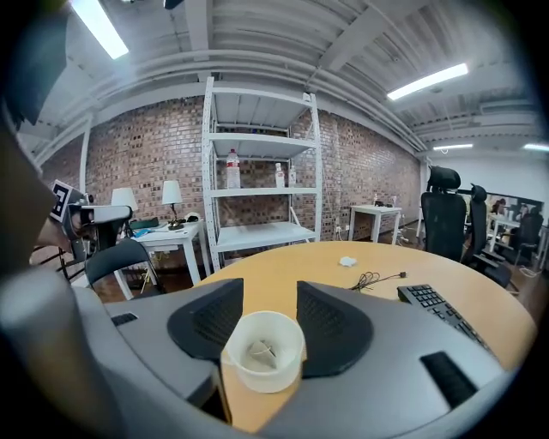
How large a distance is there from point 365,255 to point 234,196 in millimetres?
1400

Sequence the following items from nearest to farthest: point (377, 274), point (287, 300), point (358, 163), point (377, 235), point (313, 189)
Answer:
point (287, 300) < point (377, 274) < point (313, 189) < point (377, 235) < point (358, 163)

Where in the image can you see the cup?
(263, 350)

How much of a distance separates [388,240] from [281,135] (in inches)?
106.24

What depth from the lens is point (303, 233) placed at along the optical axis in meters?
1.177

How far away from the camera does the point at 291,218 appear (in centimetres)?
169.8

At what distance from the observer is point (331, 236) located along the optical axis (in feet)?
6.546

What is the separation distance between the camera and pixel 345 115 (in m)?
1.661

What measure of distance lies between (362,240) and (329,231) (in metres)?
0.855

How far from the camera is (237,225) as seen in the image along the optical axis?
1.556 m

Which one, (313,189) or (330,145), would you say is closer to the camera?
(313,189)

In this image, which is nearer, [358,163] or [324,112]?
[324,112]

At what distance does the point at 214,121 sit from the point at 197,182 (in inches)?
28.48

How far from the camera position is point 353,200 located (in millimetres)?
2012

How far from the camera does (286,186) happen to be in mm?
1665

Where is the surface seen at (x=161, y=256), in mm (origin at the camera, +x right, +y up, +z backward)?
(-1484, -506, -1359)

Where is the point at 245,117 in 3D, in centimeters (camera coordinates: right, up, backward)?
(-30.3, 107.4, -116.3)

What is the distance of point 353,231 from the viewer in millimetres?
2120
